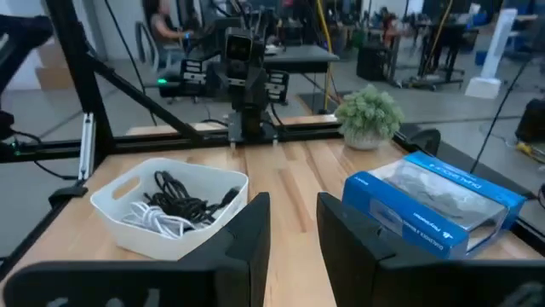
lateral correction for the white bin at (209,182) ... left
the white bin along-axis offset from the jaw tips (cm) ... 31.6
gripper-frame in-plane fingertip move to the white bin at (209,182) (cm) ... left: 11.5, then down: 14.7
